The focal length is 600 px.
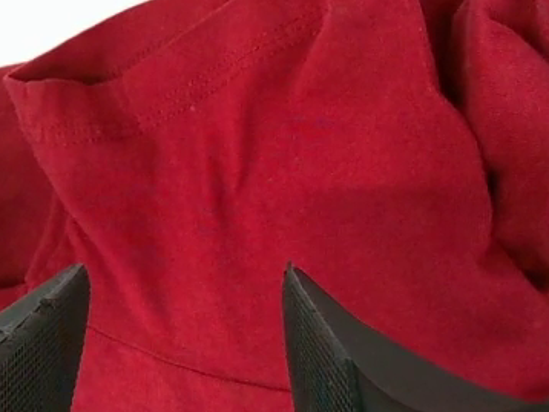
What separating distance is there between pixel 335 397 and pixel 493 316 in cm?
11.8

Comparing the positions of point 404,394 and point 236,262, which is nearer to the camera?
point 404,394

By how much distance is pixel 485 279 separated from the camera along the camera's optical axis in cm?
18.8

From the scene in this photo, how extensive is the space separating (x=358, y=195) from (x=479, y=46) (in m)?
0.065

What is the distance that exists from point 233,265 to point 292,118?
2.36 inches

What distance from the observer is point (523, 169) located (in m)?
0.168

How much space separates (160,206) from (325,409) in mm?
154

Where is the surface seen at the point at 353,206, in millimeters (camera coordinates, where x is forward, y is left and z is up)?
(214, -27, 0)

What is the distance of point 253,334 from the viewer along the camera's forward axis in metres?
0.230

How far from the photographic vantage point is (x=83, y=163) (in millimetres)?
232

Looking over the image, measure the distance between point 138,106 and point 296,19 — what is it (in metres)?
0.073

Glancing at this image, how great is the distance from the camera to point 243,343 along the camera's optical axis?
0.231 meters

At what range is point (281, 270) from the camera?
8.97 inches

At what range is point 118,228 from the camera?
0.235 m

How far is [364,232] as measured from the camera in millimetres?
214

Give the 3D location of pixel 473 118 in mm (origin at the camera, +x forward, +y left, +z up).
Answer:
(177, -56, 25)

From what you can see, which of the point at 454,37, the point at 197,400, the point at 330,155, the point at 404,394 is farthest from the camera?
the point at 197,400

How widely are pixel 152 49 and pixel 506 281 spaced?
0.503 ft

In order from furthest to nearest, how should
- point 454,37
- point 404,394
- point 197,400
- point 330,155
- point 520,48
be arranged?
point 197,400, point 330,155, point 454,37, point 520,48, point 404,394

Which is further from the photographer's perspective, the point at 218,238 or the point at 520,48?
the point at 218,238

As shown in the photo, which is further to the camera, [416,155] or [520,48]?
[416,155]

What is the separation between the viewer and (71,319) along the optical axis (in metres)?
0.129

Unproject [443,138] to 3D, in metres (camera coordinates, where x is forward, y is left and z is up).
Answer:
(0.182, -0.049, 0.020)
